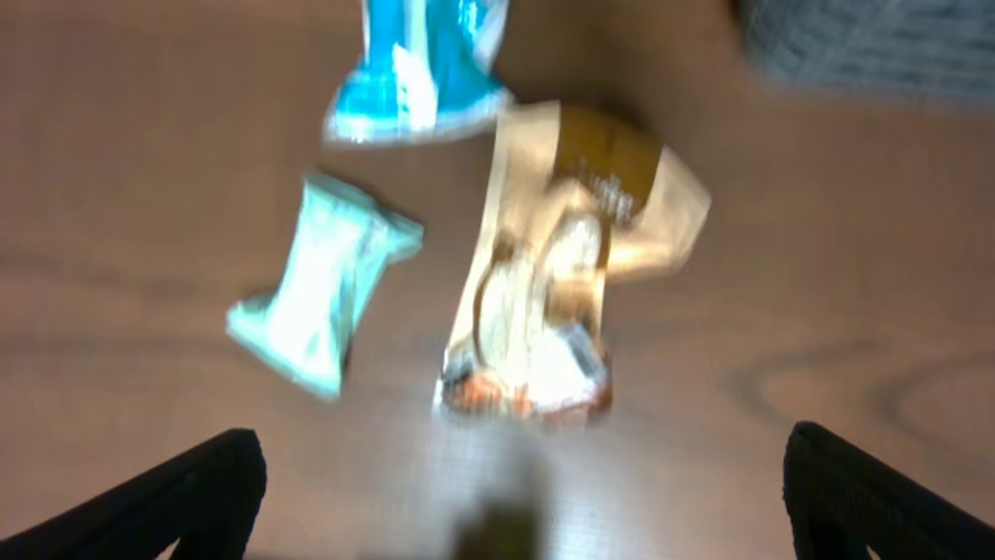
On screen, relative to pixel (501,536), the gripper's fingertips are higher.
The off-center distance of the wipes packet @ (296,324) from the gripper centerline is 13.0 cm left.
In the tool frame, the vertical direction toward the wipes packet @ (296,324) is down.
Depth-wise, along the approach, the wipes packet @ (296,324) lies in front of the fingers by 20.4 cm.
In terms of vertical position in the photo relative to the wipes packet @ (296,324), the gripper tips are further down.
